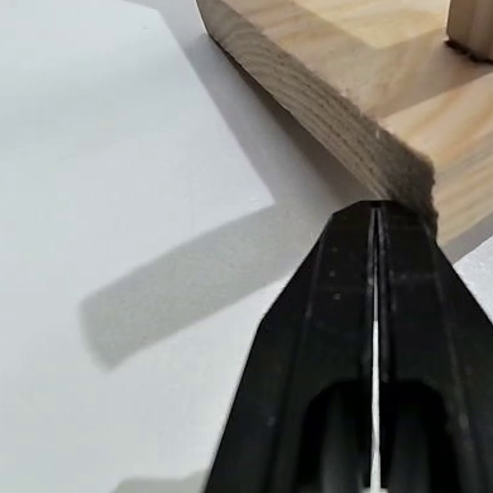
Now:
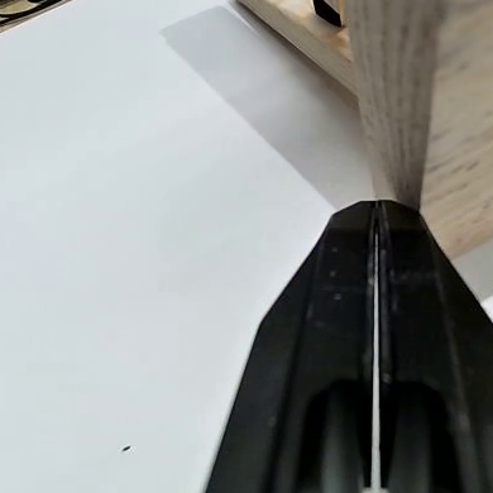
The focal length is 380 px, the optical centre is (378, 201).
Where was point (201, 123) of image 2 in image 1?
out of view
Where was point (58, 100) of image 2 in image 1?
out of view
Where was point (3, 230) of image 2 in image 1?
out of view
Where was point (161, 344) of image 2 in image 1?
out of view
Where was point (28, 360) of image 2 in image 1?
out of view
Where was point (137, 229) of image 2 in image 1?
out of view
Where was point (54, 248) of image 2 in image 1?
out of view
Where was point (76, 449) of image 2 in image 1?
out of view
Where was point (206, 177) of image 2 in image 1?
out of view
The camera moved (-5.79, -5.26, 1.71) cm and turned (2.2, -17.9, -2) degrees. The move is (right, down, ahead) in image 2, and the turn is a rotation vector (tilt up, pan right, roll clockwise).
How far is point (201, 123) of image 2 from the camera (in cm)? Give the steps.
Same point in image 1: out of view, so can't triangulate
Estimated depth ≈ 20.1 cm
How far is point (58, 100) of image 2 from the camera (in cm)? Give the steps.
Same point in image 1: out of view, so can't triangulate
Estimated depth ≈ 22.9 cm
